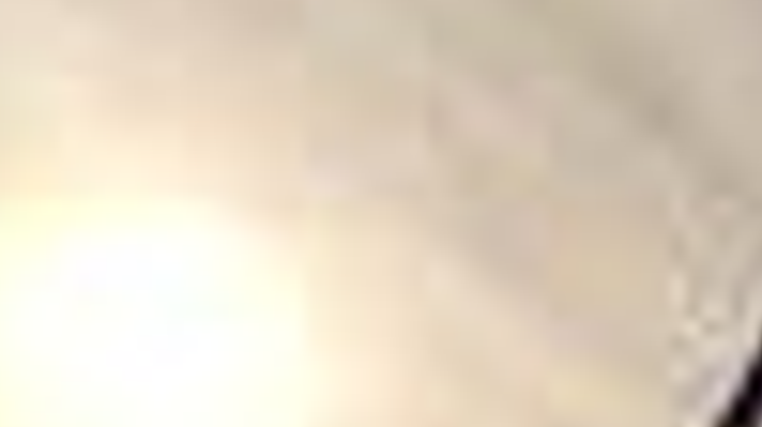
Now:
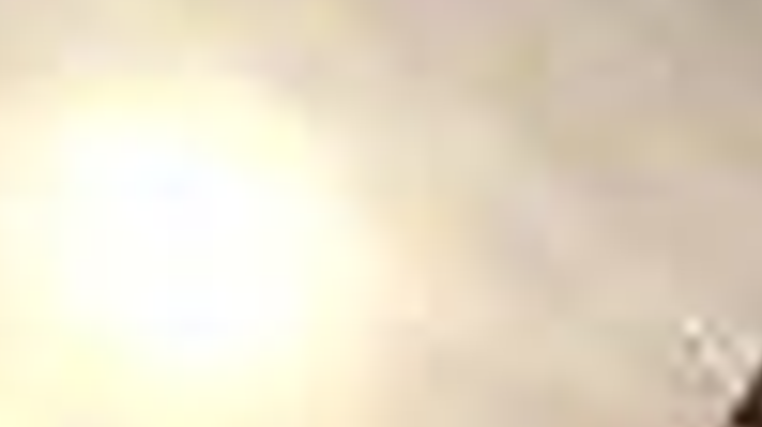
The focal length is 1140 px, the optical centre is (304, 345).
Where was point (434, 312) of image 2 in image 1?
[382, 410]
